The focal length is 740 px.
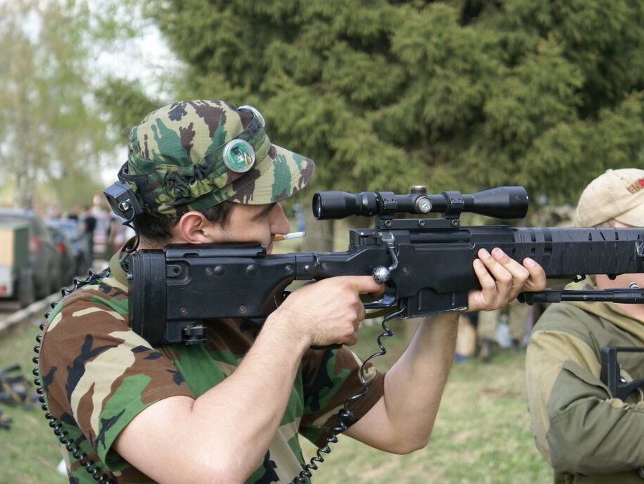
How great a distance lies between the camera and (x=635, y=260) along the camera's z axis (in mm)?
2842

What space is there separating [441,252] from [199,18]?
27.8 ft

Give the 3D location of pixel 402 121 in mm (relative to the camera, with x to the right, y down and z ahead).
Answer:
(1072, -1598, 9853)

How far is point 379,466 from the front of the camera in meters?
7.18

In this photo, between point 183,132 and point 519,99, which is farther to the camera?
point 519,99

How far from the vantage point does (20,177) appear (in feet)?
145

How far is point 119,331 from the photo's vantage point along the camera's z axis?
2.05 meters

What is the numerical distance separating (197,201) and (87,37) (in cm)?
2288

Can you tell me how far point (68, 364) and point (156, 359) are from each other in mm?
233

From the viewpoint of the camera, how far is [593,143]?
30.6 feet

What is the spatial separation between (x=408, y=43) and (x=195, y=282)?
24.9ft

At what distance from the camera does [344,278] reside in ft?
7.72

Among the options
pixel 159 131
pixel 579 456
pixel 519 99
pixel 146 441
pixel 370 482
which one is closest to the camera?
pixel 146 441

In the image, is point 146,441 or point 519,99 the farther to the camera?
point 519,99

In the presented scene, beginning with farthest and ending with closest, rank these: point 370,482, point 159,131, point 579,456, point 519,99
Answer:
1. point 519,99
2. point 370,482
3. point 579,456
4. point 159,131

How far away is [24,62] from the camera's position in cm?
3935

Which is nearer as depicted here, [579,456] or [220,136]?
[220,136]

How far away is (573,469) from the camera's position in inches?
125

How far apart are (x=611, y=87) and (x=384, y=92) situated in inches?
122

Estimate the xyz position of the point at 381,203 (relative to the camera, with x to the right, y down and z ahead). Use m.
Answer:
(0.20, -0.13, 2.41)

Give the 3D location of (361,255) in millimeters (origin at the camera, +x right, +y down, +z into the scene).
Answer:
(130, 44, 2426)

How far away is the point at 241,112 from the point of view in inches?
92.1

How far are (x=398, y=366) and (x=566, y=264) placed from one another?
731 millimetres
